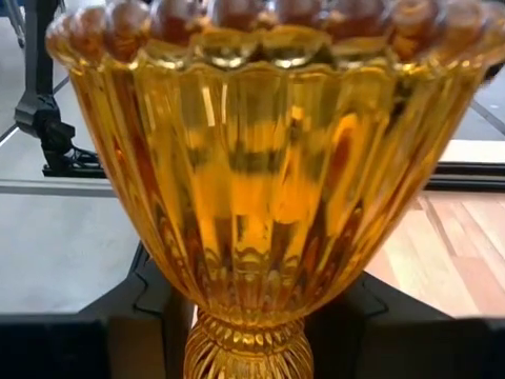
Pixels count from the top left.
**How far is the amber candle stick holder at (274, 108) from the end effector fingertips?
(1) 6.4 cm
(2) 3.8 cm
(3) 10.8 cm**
(1)

